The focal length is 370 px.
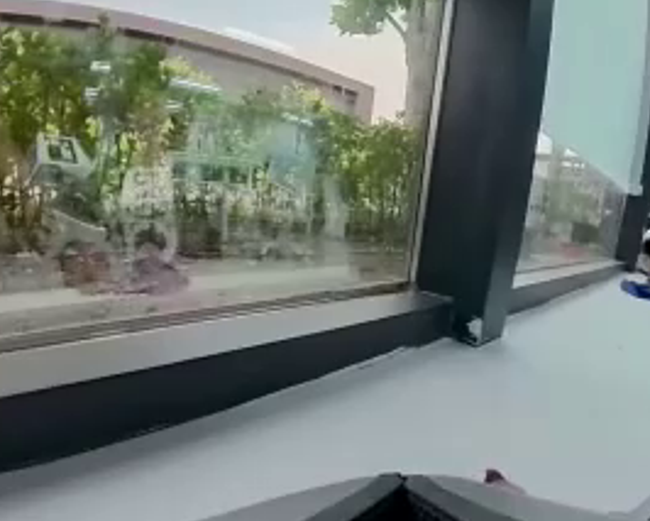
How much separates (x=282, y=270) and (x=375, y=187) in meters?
0.16

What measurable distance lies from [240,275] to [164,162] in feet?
0.42

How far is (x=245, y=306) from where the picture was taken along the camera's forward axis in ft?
1.22

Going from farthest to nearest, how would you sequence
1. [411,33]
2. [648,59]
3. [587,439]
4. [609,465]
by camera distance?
1. [648,59]
2. [411,33]
3. [587,439]
4. [609,465]

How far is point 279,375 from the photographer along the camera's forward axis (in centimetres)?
31.2

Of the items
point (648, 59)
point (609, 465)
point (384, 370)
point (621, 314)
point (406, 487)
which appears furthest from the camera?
point (648, 59)

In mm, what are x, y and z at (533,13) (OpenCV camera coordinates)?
(240, -312, 366)

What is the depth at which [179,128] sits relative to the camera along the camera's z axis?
1.049 ft

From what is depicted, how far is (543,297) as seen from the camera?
70.8 centimetres

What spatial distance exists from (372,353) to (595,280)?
1047 millimetres

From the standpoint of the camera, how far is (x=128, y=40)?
0.909 ft

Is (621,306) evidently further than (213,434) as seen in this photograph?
Yes

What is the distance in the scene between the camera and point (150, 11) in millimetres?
280

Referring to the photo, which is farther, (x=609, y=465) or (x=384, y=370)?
(x=384, y=370)

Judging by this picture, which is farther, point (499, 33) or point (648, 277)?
point (648, 277)

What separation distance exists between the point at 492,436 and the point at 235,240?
0.989ft

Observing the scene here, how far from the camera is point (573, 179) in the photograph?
90.2cm

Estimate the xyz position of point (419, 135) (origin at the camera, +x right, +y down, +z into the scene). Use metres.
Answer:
(0.125, -0.175, 0.490)

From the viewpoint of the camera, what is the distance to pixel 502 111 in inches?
15.76

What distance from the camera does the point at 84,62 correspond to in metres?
0.26

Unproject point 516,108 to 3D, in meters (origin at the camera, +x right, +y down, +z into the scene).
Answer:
(0.219, -0.186, 0.386)

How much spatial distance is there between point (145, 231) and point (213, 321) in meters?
0.10

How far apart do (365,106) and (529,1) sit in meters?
0.24
